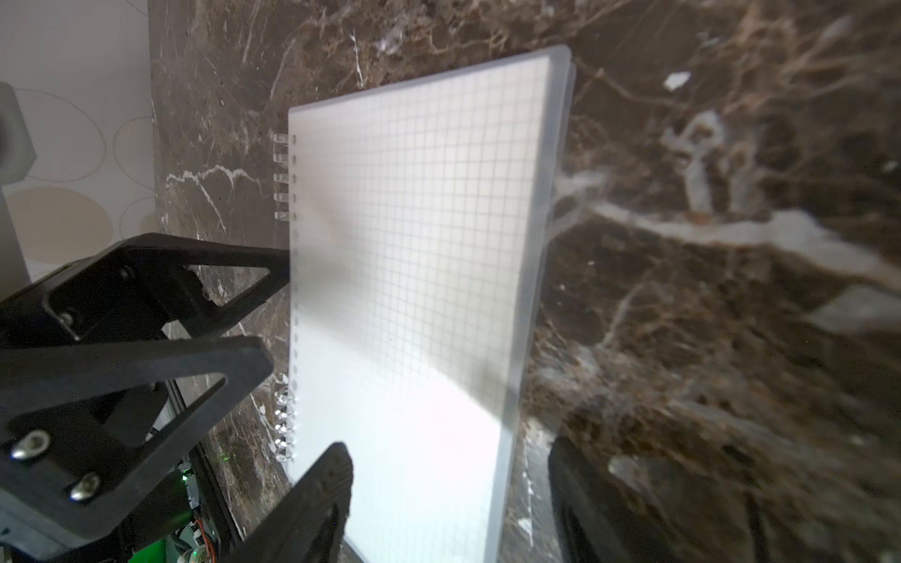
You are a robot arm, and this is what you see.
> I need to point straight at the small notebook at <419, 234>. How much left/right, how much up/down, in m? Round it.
left: 0.01, up: 0.05
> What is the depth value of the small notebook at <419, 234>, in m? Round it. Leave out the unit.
0.13
